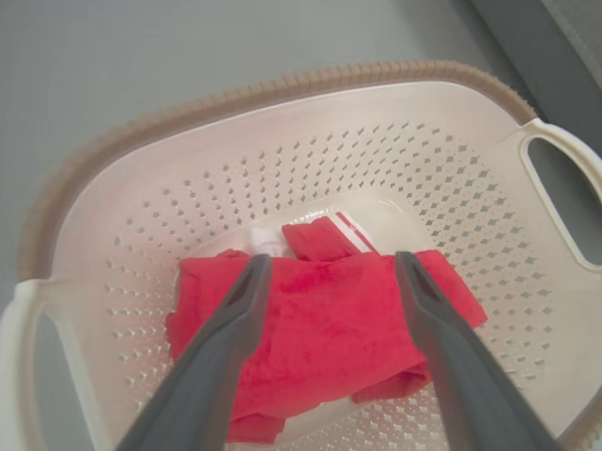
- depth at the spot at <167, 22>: 0.37 meters
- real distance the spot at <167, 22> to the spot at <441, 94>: 0.33 meters
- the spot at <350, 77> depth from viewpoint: 0.19 meters
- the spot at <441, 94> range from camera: 0.20 meters
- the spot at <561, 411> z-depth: 0.14 meters
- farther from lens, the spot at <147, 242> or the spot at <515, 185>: the spot at <147, 242>
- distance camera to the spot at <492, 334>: 0.21 meters
